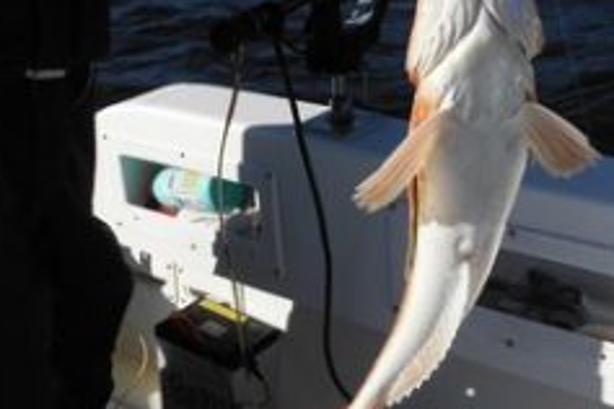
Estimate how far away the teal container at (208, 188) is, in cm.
261.7
